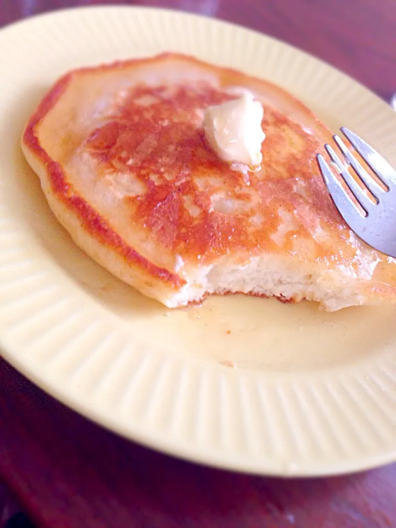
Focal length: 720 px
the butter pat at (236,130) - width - 0.022 m
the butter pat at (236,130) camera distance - 0.277 m
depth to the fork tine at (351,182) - 0.278 m
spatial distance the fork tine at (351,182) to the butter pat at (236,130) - 0.048 m
